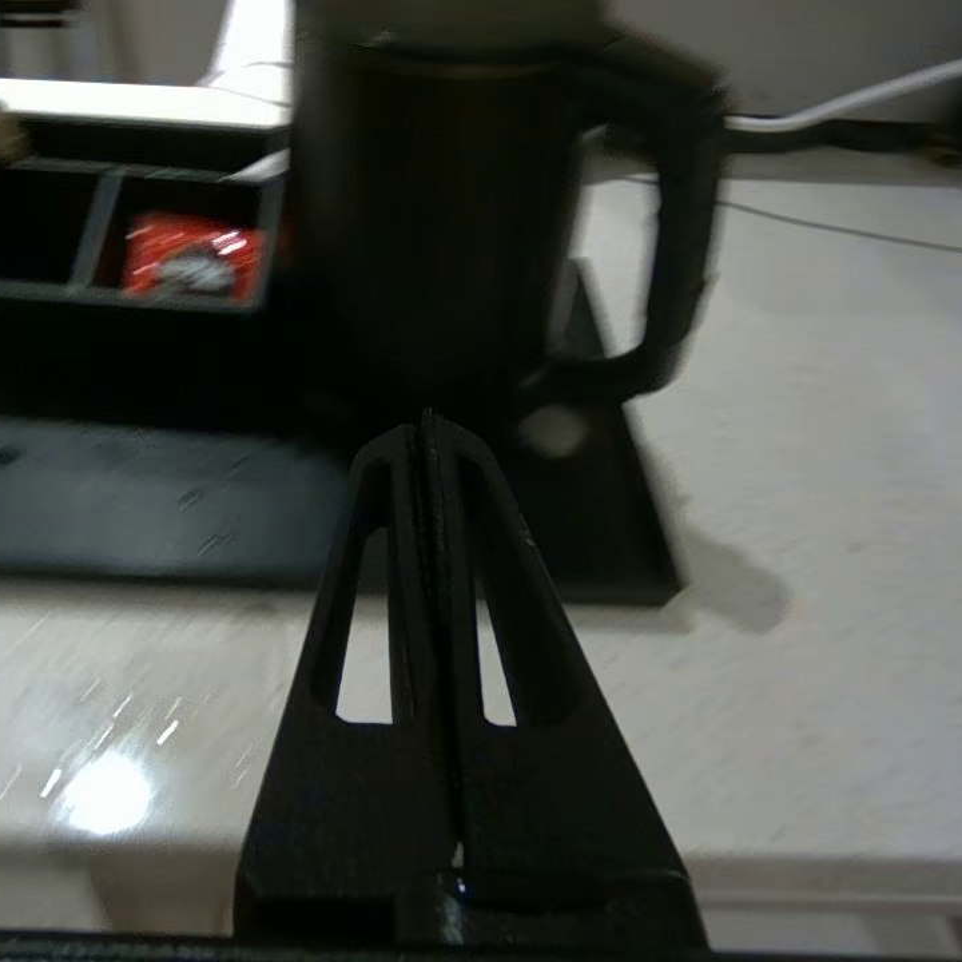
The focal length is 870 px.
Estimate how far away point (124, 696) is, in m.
0.311
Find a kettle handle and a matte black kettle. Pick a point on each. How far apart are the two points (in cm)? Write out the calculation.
Kettle handle: at (652, 91), depth ~ 26.1 cm
Matte black kettle: at (457, 88), depth ~ 27.0 cm
Offset in the image plane ~ 5.9 cm
Depth offset = 27.0 - 26.1 = 0.9 cm
Distance = sqrt(offset in the image plane**2 + depth offset**2) = sqrt(5.9**2 + 0.9**2) = 6.0 cm
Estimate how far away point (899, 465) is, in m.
0.415
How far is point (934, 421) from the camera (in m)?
0.436
